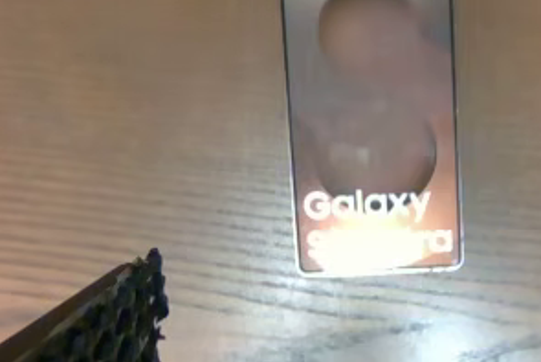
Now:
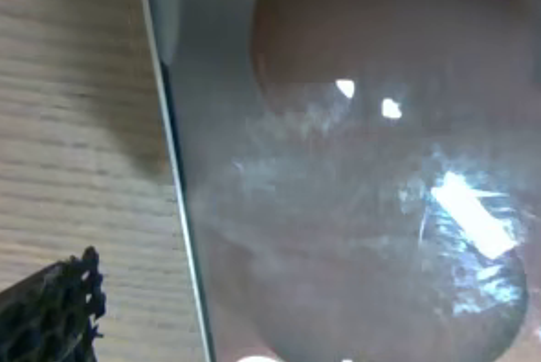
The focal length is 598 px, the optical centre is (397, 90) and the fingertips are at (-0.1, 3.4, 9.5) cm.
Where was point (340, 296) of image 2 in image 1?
[354, 153]
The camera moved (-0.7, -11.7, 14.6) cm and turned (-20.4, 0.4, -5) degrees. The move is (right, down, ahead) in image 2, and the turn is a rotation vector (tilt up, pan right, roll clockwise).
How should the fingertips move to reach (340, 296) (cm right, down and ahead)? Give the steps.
In image 1: (354, 153)
Lens distortion: small
With the camera's turn undone = (354, 153) rotated by (20.4, -0.4, 5) degrees = (353, -68)
Shift in y = -68 − 296 = -364 px
Pixels from centre = -68 − 90 = -158 px
Depth = (focal length × move down − pixels from centre × move ahead) ÷ shift = (598 × (-11.7) − (-158) × 14.6) ÷ (-364) = (-6996.6 − (-2306.8)) ÷ (-364) = -4689.8 ÷ (-364) = 12.9 cm
Right of the camera = (x − centre x) × depth ÷ focal length = (340 − 397) × 12.9 ÷ 598 = -1.2 cm
Down from the camera = (y − centre y) × depth ÷ focal length = (296 − 90) × 12.9 ÷ 598 = 4.4 cm
Offset = (right, down, depth) − fingertips = (-1.2, 4.4, 12.9) − (-0.1, 3.4, 9.5) = (-1.1, 1.0, 3.4) cm
Between the fingers? no
